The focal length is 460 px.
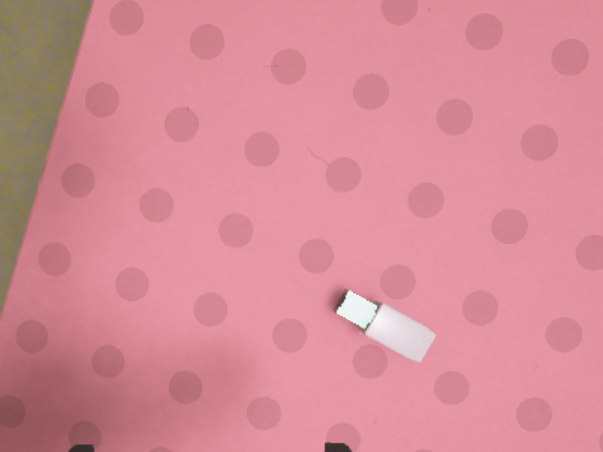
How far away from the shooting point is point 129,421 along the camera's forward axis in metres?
0.201

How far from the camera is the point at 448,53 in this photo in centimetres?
23.3

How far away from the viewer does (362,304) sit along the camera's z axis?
0.696ft

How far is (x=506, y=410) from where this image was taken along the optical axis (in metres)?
0.230

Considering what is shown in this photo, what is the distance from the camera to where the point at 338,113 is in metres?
0.224

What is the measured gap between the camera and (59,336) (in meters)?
0.198

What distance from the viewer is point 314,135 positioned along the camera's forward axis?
22.2 cm

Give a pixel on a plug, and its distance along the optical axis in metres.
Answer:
(386, 325), 0.211 metres
